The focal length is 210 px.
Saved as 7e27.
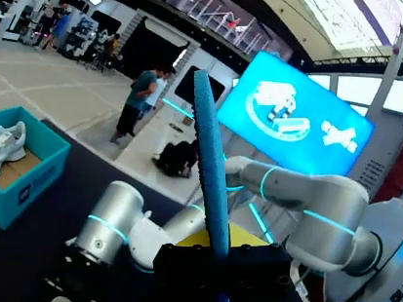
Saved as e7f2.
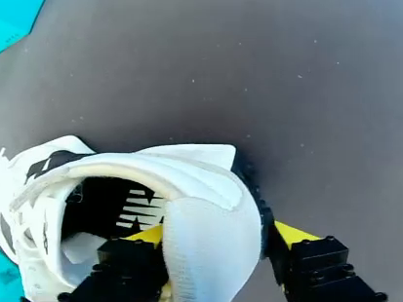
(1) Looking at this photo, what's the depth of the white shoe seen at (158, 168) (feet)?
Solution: 0.3 ft
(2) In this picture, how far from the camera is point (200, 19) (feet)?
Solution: 0.5 ft
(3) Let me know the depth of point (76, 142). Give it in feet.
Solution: 0.6 ft
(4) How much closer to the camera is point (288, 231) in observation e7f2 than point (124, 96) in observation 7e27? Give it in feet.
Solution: 16.9 ft
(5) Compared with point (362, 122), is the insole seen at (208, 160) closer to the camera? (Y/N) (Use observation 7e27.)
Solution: Y
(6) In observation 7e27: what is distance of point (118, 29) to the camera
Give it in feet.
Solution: 18.4 ft
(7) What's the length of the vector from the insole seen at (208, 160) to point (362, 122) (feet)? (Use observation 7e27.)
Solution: 4.9 ft
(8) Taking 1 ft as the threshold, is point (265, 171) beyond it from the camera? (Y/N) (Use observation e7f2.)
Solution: N
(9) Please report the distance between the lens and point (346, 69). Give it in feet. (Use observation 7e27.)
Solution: 13.1 ft
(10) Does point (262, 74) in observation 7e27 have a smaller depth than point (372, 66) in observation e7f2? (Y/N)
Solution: N
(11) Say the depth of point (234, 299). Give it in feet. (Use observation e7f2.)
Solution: 0.5 ft
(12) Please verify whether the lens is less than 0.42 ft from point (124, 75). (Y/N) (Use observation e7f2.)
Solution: N
